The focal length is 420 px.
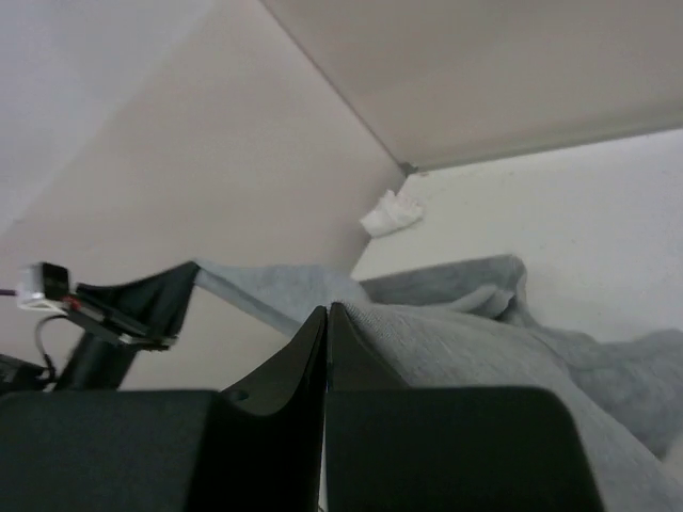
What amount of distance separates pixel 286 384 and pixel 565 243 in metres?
0.604

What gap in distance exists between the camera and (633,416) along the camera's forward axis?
0.397 meters

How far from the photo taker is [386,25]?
71.3cm

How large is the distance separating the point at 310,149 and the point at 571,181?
1.786 feet

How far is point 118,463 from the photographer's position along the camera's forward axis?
3.1 centimetres

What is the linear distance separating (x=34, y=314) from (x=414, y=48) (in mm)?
747

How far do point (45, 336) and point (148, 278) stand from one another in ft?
1.203

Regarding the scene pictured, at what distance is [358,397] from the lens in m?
0.034

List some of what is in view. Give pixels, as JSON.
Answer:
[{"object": "grey fabric", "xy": [470, 342]}]

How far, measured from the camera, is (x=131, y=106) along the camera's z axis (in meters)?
0.723

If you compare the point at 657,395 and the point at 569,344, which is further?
the point at 569,344

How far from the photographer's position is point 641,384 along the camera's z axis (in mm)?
407

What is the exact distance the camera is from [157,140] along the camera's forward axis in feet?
2.472

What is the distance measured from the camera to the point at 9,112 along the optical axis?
0.612 meters

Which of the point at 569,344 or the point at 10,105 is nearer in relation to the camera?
the point at 569,344

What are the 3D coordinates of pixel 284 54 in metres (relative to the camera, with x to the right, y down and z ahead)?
(-0.128, -0.445, 0.905)

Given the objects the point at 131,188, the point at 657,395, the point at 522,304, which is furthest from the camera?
the point at 131,188

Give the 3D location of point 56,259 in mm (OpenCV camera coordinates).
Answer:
(-461, 0, 666)
